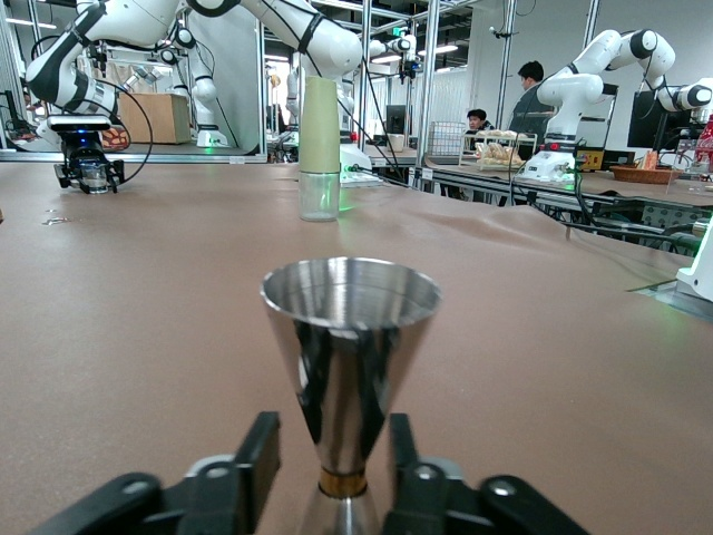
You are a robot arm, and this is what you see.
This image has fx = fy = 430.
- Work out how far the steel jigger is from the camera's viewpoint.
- 0.104 metres
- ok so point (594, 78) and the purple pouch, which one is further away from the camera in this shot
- not in view
